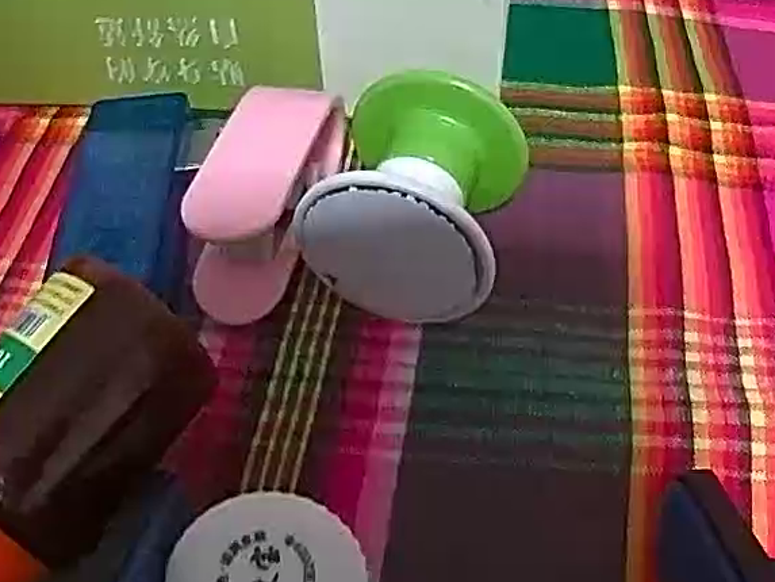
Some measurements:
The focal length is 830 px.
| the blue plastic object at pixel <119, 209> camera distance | 15 centimetres. |
